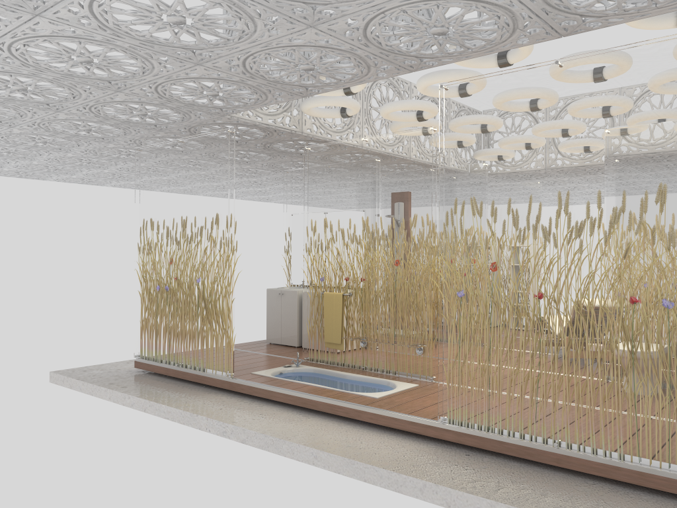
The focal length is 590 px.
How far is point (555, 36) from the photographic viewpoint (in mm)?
4007

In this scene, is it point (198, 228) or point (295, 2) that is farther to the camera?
point (198, 228)

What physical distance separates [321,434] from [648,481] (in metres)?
2.34

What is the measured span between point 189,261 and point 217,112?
1.66 metres

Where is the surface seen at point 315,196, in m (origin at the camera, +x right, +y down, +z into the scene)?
(-0.27, -0.68, 7.01)

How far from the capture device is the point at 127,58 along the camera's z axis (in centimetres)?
451

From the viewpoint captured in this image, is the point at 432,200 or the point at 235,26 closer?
the point at 235,26

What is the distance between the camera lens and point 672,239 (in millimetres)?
3481

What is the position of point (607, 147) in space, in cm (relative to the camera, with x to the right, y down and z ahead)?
(171, -68, 372)

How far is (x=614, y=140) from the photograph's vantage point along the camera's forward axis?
3.69 m

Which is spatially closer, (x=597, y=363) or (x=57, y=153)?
(x=597, y=363)

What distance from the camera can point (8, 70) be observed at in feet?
15.8

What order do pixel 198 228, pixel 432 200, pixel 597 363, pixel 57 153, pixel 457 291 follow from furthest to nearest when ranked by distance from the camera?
1. pixel 57 153
2. pixel 198 228
3. pixel 432 200
4. pixel 457 291
5. pixel 597 363

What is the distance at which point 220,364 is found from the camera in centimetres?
618

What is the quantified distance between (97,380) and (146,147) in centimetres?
280

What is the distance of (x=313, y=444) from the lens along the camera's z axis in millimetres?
4498

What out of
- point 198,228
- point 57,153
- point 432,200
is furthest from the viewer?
point 57,153

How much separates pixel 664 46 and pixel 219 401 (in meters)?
4.74

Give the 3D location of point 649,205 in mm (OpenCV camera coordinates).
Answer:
(1890, -295, 3562)

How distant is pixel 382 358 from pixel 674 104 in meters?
3.84

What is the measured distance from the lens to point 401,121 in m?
7.47

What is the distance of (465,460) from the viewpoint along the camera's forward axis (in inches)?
164

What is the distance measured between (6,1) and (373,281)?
419cm
